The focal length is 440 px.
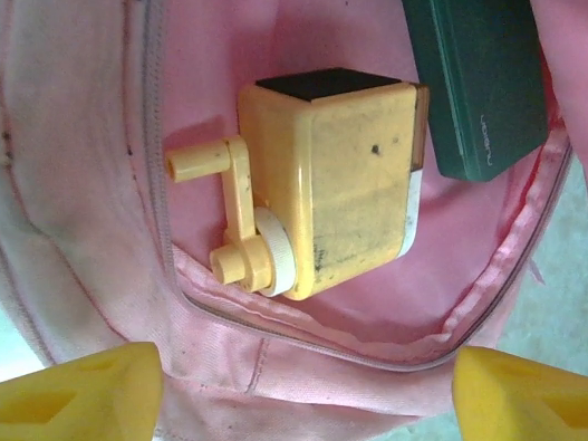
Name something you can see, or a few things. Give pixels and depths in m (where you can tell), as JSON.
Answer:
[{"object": "dark green case", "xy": [468, 47], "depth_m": 0.205}, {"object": "student bag", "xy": [77, 103]}, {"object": "yellow crank sharpener", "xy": [328, 181], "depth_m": 0.154}]

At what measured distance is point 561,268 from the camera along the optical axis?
45.1 cm

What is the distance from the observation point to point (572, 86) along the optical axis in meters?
0.185

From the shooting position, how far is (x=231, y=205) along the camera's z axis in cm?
16.2

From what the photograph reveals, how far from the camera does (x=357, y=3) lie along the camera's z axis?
0.639ft

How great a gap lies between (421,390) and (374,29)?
170mm

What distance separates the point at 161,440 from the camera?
6.31 inches

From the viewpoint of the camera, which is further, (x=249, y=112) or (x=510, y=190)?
(x=510, y=190)

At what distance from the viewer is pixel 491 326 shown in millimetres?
239

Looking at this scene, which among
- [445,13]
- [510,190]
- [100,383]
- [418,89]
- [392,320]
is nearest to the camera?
[100,383]

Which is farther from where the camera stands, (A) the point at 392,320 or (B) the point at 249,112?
(A) the point at 392,320

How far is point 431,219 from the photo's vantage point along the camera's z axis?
0.235 m

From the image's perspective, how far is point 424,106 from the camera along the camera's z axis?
6.31 inches

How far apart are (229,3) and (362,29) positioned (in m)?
0.065

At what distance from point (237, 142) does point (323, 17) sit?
0.251 ft

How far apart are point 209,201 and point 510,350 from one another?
367 mm

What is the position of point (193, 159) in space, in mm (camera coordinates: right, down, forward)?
(-34, -21, 149)

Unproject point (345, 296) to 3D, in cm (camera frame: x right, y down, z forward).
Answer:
(2.5, 3.6, 21.2)
